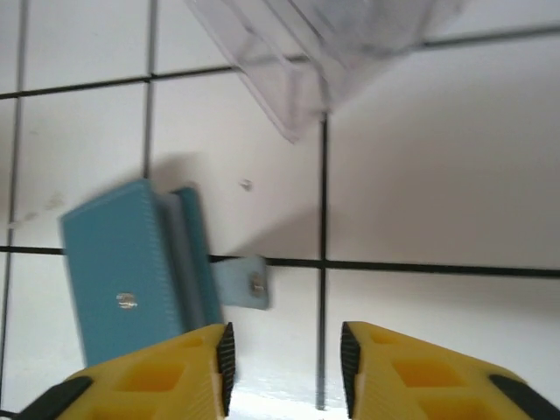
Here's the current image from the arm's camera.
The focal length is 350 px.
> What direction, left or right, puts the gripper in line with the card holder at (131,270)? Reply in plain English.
In this image, the card holder at (131,270) sits on the gripper's left.
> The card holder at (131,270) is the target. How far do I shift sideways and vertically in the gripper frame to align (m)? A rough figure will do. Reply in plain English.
To center the card holder at (131,270) on the tool axis, the gripper moves 0.07m to the left and 0.02m down.
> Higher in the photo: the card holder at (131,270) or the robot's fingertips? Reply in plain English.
In the photo, the card holder at (131,270) appears higher than the robot's fingertips.
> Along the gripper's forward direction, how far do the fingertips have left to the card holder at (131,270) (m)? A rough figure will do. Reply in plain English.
Counting only the direction the gripper points, the card holder at (131,270) is ahead of the jaw tips by 0.06m.
